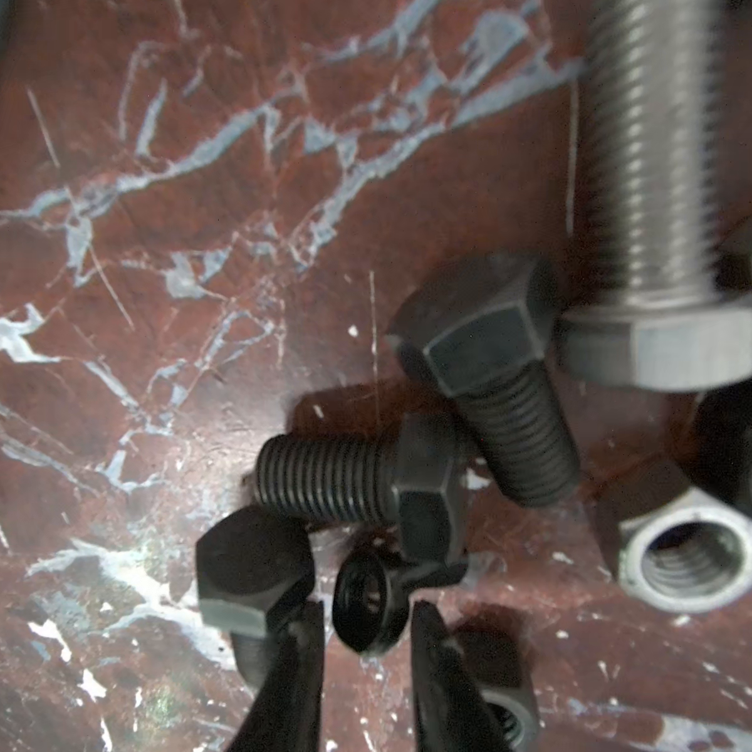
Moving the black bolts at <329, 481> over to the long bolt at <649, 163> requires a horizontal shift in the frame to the right.
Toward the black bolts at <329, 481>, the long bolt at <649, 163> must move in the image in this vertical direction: down.
